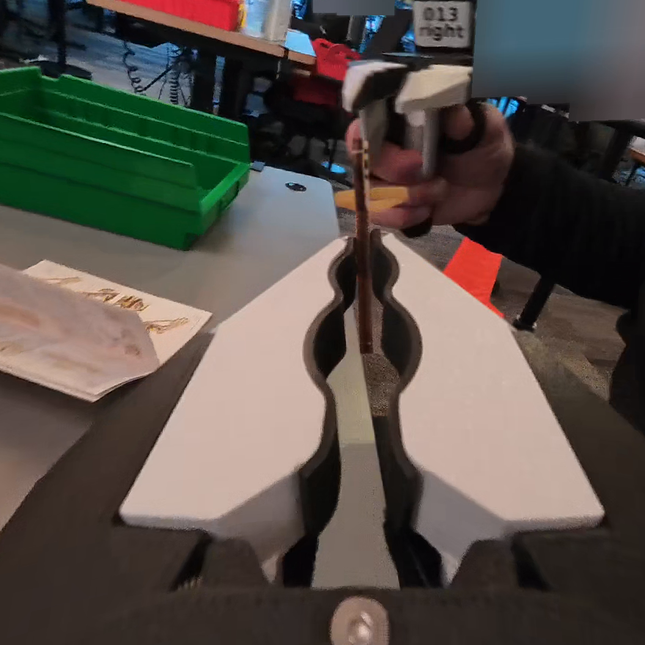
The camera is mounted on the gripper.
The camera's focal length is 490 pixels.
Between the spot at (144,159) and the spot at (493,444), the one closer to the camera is the spot at (493,444).
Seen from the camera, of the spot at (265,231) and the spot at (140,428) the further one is the spot at (265,231).
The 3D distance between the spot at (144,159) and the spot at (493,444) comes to forty-nine centimetres.
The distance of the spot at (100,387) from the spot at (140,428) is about twenty-five centimetres.
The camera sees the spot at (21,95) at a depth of sixty-three centimetres.
